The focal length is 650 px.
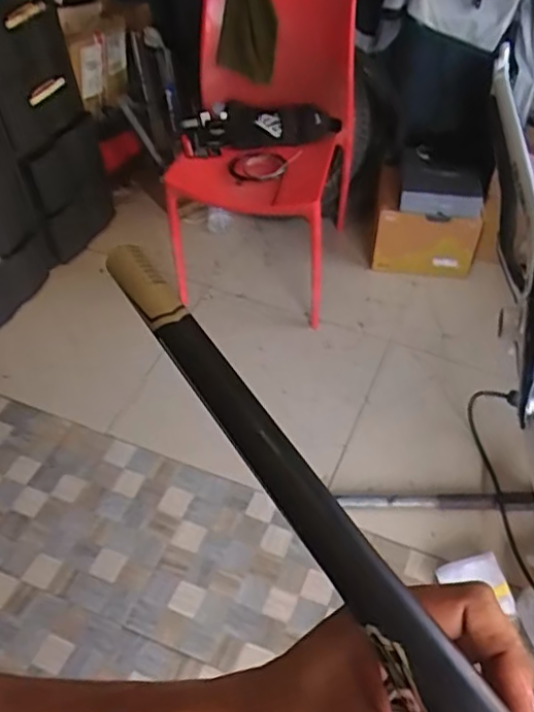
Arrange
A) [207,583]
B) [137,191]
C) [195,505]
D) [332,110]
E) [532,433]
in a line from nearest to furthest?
1. [532,433]
2. [207,583]
3. [195,505]
4. [332,110]
5. [137,191]

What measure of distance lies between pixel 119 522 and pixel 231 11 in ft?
4.40

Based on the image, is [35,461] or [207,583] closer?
[207,583]

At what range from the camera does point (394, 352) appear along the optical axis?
6.150 ft

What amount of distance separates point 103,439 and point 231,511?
0.40m

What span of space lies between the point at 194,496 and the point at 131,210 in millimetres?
1021

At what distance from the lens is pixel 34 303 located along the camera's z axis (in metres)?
1.96

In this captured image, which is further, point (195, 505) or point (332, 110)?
point (332, 110)

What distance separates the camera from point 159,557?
1495mm

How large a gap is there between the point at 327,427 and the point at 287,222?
0.85 meters

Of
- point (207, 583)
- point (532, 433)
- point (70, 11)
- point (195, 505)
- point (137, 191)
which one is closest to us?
point (532, 433)

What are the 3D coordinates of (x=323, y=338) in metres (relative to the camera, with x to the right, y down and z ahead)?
(0.162, -0.051, 1.868)

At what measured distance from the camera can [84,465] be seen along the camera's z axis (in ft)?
5.56

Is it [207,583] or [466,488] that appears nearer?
[207,583]

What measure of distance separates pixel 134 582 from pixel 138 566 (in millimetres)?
36

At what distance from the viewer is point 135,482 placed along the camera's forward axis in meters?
1.66

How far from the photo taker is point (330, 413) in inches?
68.10

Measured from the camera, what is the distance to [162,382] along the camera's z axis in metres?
1.88

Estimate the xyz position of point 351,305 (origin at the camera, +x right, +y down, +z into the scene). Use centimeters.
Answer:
(26.3, -15.8, 202.4)

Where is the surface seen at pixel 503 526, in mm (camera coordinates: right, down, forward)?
(552, 397, 1501)

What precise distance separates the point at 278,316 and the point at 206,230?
506mm

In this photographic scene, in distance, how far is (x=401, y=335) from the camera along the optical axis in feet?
6.39

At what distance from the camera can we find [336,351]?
1842 millimetres
